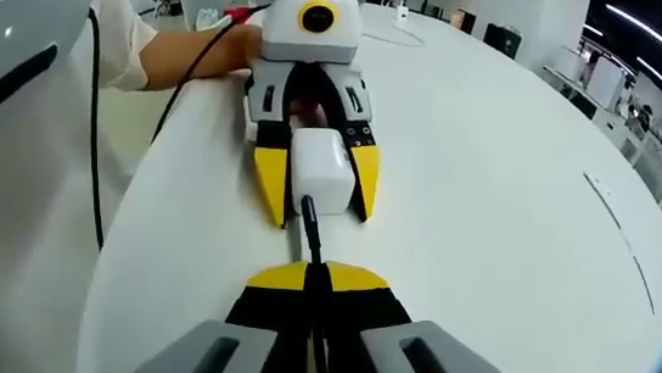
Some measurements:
Not the length, the width: how wide is the small white adapter at x=320, y=167?
[A] 7 centimeters [B] 2 centimeters [C] 4 centimeters
[C]
Check the length of the small white adapter at x=320, y=167.
[A] 4 centimeters [B] 6 centimeters
[B]
In terms of distance to the camera, which is greater: the small white adapter at x=320, y=167 or the sleeve?
[A] the sleeve [B] the small white adapter
[A]
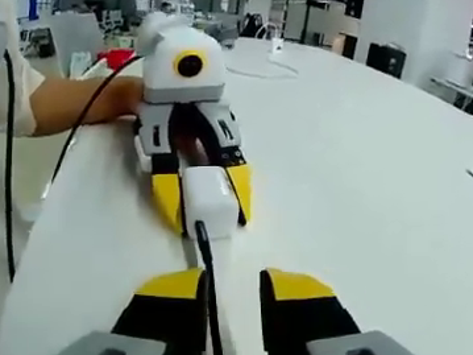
In terms of distance to the camera, which is greater: the column at x=419, y=5 or the small white adapter?
[A] the column [B] the small white adapter
[A]
